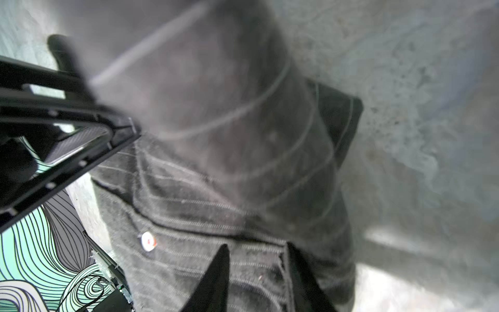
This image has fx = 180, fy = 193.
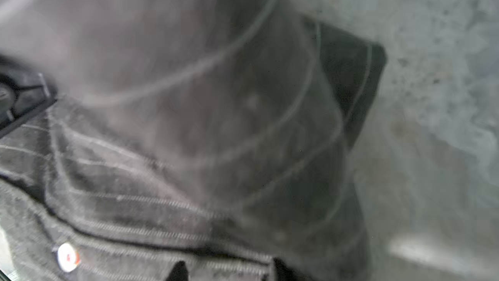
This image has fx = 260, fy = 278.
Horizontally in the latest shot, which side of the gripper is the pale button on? left
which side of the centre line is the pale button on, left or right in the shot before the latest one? left
